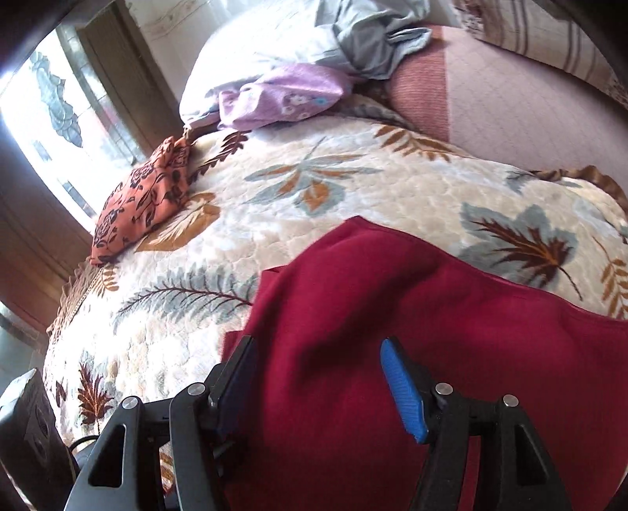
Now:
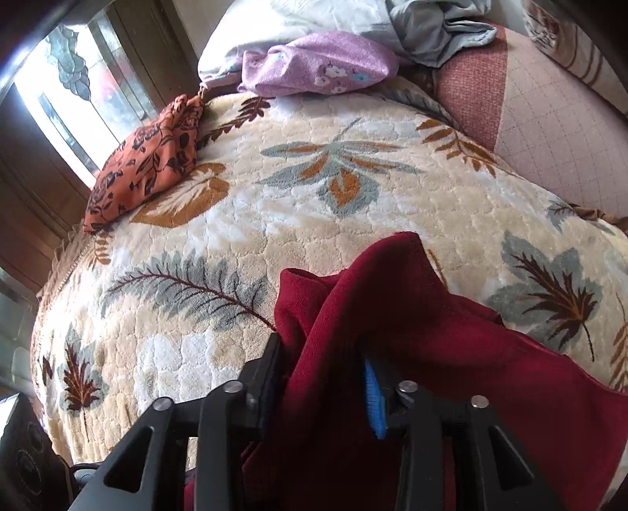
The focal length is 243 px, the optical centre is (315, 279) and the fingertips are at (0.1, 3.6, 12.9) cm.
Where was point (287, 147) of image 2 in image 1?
[266, 171]
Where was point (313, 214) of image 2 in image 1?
[291, 218]
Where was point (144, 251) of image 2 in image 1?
[150, 273]
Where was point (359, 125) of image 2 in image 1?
[324, 143]
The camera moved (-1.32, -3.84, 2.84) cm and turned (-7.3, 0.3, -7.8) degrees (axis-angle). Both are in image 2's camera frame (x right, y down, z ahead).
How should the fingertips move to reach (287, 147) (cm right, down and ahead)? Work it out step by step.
In image 1: (266, 171)
Lens distortion: too large to triangulate
Depth ≈ 25.5 cm
Right of the camera ≈ -3.3 cm
Down from the camera ≈ -15.6 cm
From the fingertips = (right, down, depth) - fingertips = (-3.3, -15.6, 25.5) - (0.1, 3.6, 12.9) = (-3.4, -19.2, 12.6) cm
Between the fingers? no
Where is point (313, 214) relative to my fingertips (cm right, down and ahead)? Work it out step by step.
In image 1: (291, 218)
Lens distortion: small
With the camera's turn undone = (291, 218) rotated by (7.3, -0.3, 7.8) degrees = (300, 181)
Parallax in y = 181 - 214 = -33 px
Pixels from centre = 181 - 279 = -98 px
Depth = (focal length × move down - pixels from centre × move ahead) / parallax = (243 × (-3.84) - (-98) × 2.84) / (-33) = (-933.12 - (-278.32)) / (-33) = -654.8 / (-33) = 19.8 cm
Right of the camera ≈ -0.2 cm
Down from the camera ≈ -5.5 cm
From the fingertips = (right, down, depth) - fingertips = (-0.2, -5.5, 19.8) - (0.1, 3.6, 12.9) = (-0.3, -9.1, 6.9) cm
Between the fingers? no
